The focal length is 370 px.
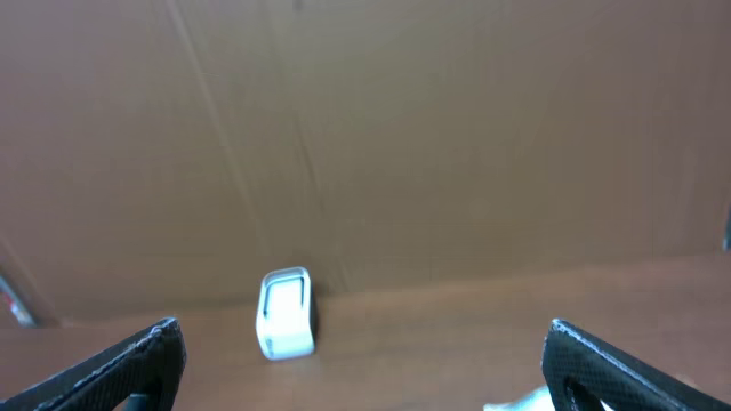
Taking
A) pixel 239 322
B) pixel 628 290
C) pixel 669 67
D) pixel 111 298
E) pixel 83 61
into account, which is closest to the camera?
pixel 669 67

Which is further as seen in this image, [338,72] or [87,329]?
[87,329]

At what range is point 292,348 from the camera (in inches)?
23.72

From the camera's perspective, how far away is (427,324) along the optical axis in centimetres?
60.8

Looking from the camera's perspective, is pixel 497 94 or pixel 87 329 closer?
pixel 497 94

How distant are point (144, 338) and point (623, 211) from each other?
722mm

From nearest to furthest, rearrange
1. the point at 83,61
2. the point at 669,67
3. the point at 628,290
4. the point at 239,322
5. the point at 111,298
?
the point at 669,67 → the point at 628,290 → the point at 83,61 → the point at 239,322 → the point at 111,298

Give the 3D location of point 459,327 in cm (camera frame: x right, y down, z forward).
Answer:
(15.5, 19.6, 58.7)

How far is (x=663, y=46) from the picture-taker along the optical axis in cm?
51.2

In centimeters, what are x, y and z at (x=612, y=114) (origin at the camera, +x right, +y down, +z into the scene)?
(38.0, -13.5, 55.7)

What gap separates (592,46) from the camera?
1.717 feet

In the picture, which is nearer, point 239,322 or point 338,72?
point 338,72

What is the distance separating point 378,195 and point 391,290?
19.4cm

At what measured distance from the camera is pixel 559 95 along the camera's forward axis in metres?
0.55

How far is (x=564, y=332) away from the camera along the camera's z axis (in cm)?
8.6

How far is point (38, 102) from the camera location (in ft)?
2.15

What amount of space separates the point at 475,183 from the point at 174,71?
1.751 ft

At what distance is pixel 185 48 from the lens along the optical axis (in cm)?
58.8

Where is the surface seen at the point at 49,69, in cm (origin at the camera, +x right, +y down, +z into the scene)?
(-53.4, -23.1, 62.7)

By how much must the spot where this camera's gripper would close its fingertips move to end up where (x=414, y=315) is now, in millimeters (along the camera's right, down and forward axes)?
(89, 157, 541)

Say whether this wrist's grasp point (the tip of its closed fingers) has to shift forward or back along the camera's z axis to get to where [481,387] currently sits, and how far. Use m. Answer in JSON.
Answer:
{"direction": "forward", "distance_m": 0.384}

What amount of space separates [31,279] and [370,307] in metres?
0.78

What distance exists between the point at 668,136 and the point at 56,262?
119.2 centimetres

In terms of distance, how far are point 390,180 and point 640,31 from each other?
0.41 meters

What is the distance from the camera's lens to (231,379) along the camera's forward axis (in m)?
0.59

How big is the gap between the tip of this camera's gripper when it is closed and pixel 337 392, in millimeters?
490

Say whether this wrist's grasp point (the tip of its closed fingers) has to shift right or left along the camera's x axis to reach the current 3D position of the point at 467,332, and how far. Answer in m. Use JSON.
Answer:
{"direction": "right", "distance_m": 0.164}
